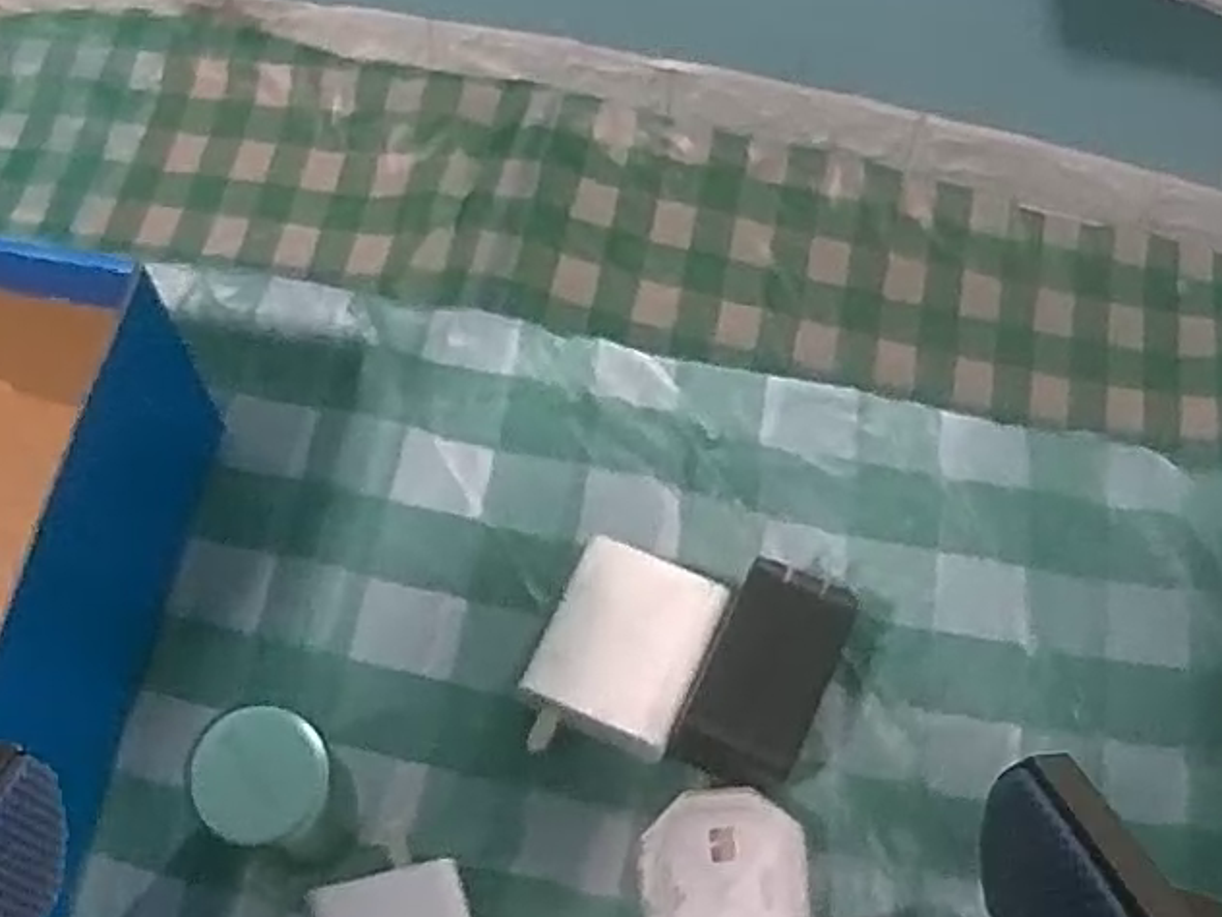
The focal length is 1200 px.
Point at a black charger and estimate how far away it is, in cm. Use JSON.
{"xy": [770, 678], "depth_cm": 35.9}
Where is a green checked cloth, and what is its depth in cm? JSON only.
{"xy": [1050, 581], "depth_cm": 40.7}
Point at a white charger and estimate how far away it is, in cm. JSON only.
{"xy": [621, 672], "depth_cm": 37.2}
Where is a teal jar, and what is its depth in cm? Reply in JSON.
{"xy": [267, 778], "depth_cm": 32.5}
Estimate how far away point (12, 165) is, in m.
0.944
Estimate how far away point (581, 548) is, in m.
0.421
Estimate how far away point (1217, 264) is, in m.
0.838
